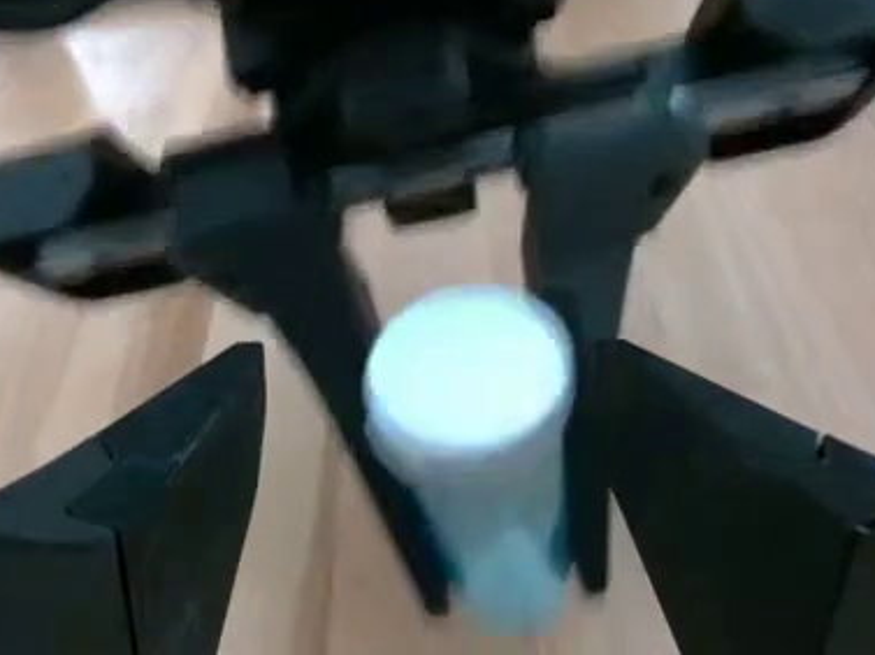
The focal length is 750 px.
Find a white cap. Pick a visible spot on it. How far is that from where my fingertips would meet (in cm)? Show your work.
Where the fingertips would meet: pixel (426, 370), depth ≈ 10.9 cm
White cap: pixel (472, 354), depth ≈ 10.4 cm
Forward = object depth - fingertip depth = 10.4 - 10.9 = -0.5 cm
Right of the fingertips ≈ 0.6 cm
Down from the fingertips ≈ -0.3 cm
Straight-line distance = √(forward² + right² + down²) = √((-0.5)² + 0.6² + (-0.3)²) = 0.8 cm
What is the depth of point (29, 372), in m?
0.246
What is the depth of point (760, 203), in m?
0.249
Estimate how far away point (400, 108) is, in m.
0.135
